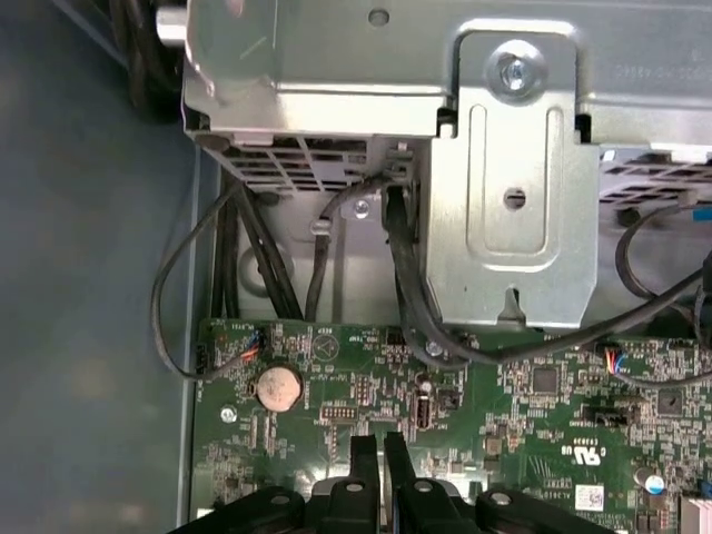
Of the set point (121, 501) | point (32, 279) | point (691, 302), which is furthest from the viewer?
point (691, 302)

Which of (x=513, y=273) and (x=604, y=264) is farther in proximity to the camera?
(x=604, y=264)

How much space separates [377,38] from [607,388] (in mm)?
181

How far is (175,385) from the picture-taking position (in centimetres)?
19.0

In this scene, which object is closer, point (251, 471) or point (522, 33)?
point (522, 33)

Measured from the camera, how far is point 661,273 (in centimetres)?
21.8

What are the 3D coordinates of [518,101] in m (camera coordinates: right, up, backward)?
(0.047, 0.048, -0.125)

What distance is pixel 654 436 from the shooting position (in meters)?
0.201

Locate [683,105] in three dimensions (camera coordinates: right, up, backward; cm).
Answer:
(9.5, 4.8, -12.5)

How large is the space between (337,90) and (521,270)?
73 mm

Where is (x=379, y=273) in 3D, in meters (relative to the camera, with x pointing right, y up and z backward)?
(0.013, -0.001, -0.221)

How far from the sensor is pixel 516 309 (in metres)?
0.125

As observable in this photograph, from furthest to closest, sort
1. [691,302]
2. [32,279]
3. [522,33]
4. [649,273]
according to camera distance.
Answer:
[649,273]
[691,302]
[522,33]
[32,279]

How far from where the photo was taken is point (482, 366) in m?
0.204

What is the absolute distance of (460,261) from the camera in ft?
0.408

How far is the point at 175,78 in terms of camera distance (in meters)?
0.138

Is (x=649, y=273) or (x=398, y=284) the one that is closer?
(x=398, y=284)

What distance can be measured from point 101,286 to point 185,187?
71mm

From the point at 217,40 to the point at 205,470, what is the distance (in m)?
0.189

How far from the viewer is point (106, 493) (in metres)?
0.140

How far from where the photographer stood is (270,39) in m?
0.121

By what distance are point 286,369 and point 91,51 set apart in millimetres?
138
